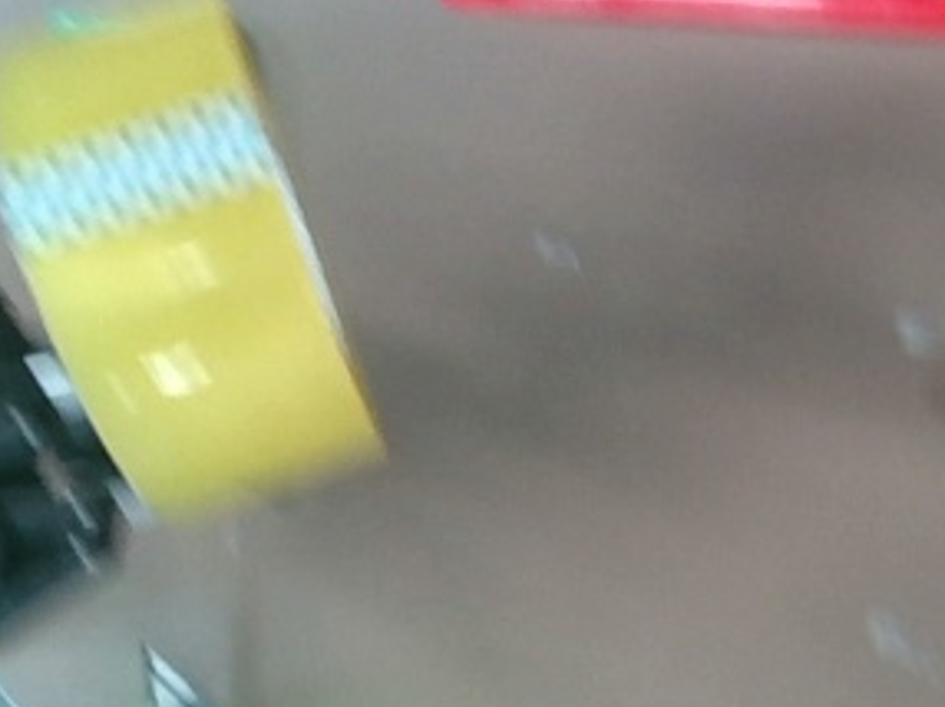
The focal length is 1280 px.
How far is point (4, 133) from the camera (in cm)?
27.7
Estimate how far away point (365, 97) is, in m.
0.724
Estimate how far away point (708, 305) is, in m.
0.560
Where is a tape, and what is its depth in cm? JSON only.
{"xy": [166, 249], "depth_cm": 27.3}
